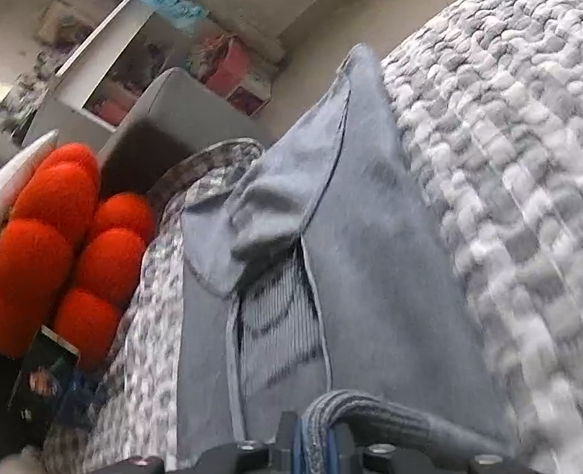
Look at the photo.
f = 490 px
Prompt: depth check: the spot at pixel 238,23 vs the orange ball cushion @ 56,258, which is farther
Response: spot at pixel 238,23

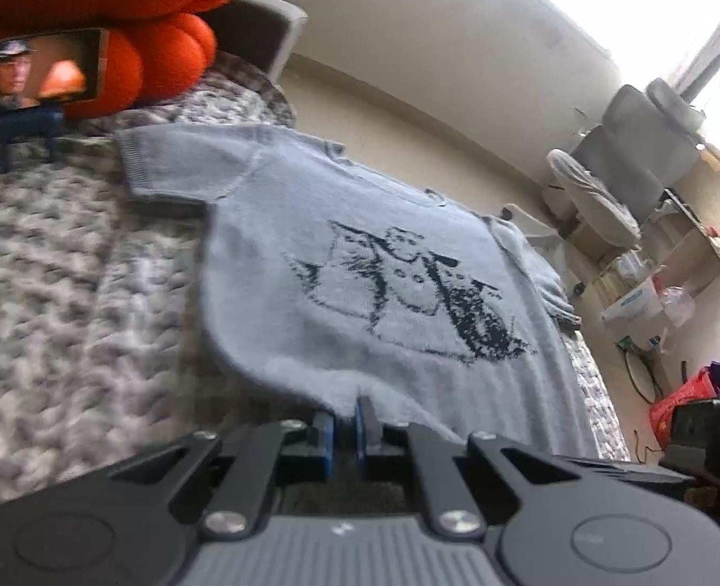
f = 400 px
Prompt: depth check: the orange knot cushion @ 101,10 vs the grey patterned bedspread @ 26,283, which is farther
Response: orange knot cushion

